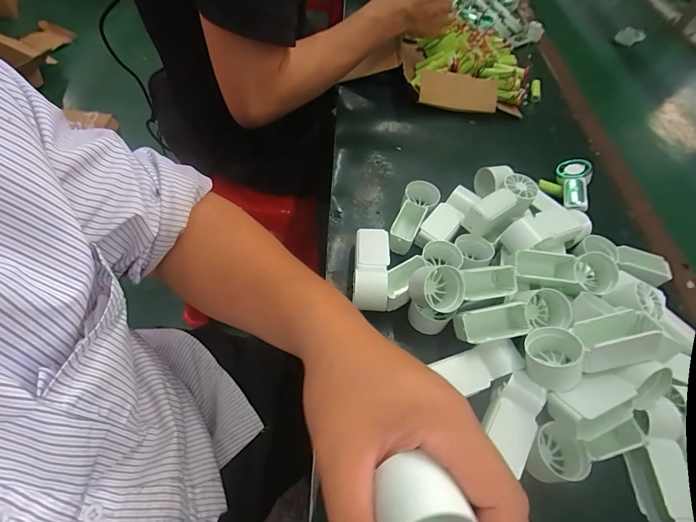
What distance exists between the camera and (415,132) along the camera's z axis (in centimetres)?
53.4

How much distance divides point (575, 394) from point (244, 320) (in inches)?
10.11

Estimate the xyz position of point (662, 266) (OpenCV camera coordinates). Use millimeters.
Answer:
(340, 5, 401)

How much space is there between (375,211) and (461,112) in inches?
10.07

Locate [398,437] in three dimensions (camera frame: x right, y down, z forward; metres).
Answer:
(0.022, 0.078, 0.165)

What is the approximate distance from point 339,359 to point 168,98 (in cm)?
77.6

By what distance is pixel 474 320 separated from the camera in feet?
1.147

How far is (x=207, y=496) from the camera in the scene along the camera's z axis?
1.001 ft

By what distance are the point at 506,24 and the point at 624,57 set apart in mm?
366

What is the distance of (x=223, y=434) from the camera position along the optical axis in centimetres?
39.8

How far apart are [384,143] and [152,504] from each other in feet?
1.485

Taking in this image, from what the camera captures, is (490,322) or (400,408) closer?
(400,408)

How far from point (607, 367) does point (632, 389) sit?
0.064ft

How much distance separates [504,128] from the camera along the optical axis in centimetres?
56.1

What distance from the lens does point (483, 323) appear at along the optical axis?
1.149 ft

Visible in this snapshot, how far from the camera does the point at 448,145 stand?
529 millimetres

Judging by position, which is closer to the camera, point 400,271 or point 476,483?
point 476,483

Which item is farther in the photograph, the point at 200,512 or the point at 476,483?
the point at 200,512

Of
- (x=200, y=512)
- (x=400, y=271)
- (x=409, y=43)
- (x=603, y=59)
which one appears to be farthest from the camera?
(x=603, y=59)

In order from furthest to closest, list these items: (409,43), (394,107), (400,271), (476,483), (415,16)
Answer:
(409,43) > (394,107) > (415,16) > (400,271) > (476,483)

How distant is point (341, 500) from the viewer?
160 mm

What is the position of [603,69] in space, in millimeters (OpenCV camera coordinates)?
(647, -486, 930)

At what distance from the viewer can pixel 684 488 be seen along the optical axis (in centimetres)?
28.0
